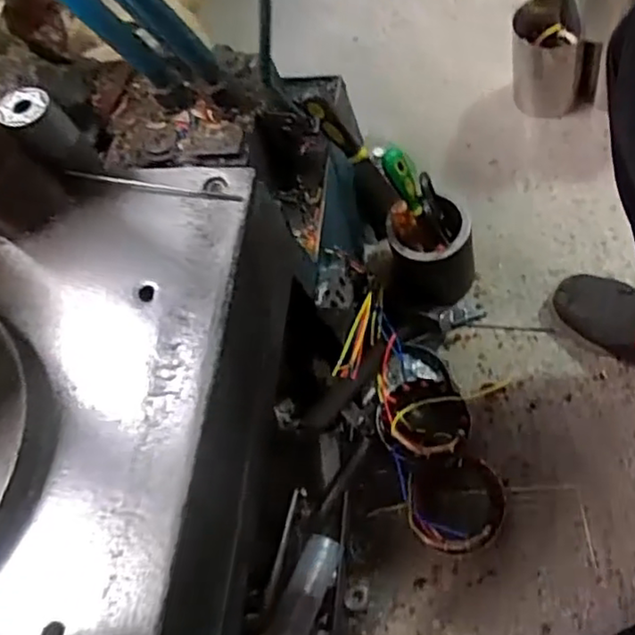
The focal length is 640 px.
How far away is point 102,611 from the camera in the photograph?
0.446 m

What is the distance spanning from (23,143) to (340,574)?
572 millimetres

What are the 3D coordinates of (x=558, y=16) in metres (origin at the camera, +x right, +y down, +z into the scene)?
(0.391, -0.492, 0.937)

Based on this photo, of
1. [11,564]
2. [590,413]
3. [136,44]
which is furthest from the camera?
[590,413]

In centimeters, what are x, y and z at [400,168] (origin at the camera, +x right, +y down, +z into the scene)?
(11.2, -19.4, 80.1)

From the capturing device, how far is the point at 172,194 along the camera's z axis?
569 mm

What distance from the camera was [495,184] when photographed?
0.989 m

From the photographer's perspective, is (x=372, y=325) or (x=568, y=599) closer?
(x=568, y=599)

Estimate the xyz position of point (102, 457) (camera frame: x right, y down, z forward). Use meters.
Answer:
(-0.132, 0.090, 0.481)

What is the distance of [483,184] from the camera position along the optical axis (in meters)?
0.991

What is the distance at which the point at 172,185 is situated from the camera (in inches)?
22.51

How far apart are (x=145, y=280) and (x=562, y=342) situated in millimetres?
573

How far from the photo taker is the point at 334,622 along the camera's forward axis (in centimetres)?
79.7

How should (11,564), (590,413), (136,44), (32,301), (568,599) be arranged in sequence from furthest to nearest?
(590,413)
(568,599)
(136,44)
(32,301)
(11,564)

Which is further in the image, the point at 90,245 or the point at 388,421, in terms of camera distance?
the point at 388,421

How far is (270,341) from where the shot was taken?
658 mm

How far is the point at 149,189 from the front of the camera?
57.4 centimetres

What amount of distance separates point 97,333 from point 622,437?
0.629 metres

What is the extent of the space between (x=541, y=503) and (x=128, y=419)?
52.9cm

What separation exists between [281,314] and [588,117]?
2.223 feet

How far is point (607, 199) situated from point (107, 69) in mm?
702

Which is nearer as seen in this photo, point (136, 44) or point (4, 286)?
point (4, 286)

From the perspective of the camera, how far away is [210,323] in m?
0.506
